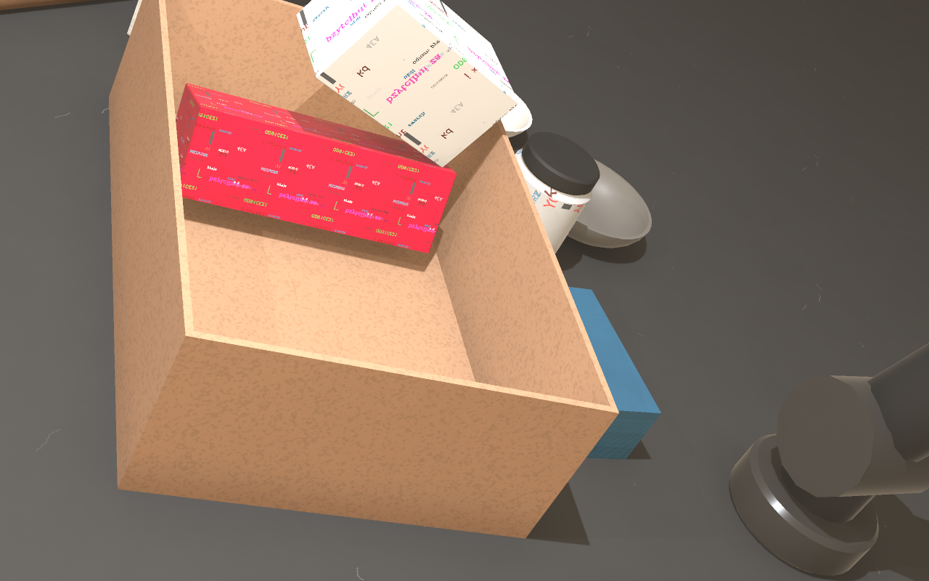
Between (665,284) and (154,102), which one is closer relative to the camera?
(154,102)

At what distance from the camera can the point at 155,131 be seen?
2.574ft

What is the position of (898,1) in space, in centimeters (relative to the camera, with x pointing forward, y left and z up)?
(226.3, -77.3, 51.6)

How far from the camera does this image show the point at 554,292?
82.5cm

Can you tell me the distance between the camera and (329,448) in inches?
27.85

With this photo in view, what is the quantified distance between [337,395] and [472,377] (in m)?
0.23

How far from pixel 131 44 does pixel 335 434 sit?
1.237ft

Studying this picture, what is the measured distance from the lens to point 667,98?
145.2cm

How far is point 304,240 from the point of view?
3.063ft

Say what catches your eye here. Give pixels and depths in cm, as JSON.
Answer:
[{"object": "box", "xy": [308, 170], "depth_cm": 89.3}]

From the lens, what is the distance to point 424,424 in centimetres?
71.1

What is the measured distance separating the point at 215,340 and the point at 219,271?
236mm

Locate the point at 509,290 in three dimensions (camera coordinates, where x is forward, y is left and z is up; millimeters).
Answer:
(879, -31, 0)

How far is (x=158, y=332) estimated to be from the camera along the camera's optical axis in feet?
2.22

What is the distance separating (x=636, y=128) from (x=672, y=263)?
0.24 meters

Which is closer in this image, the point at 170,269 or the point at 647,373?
the point at 170,269

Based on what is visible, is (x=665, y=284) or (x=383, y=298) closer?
(x=383, y=298)

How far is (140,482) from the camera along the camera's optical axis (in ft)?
2.27
